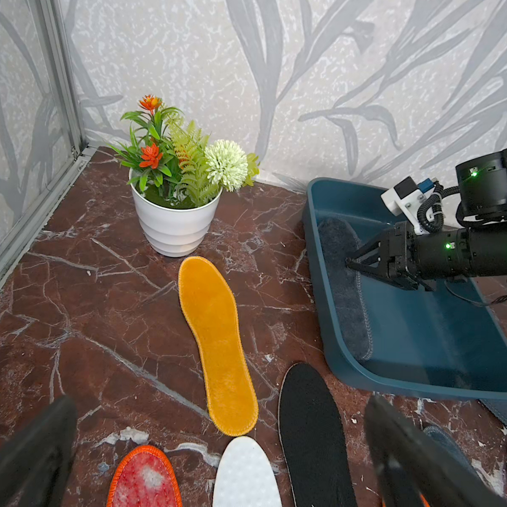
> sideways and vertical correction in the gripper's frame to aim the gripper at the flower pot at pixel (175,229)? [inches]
Left by 2.5 inches / down by 2.4 inches
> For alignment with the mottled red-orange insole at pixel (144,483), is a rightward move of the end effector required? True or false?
False
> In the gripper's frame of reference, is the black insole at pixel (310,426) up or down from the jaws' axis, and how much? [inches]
Down by 9.3 inches
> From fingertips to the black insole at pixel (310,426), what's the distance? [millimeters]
Approx. 297 millimeters
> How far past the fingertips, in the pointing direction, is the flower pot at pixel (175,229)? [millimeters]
Approx. 293 millimeters
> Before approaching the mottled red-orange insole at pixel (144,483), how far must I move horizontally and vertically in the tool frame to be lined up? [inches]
Left by 3.0 inches / down by 8.9 inches
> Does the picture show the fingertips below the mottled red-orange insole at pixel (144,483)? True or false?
False
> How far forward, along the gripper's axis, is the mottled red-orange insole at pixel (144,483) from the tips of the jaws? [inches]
Approx. 3.5 inches
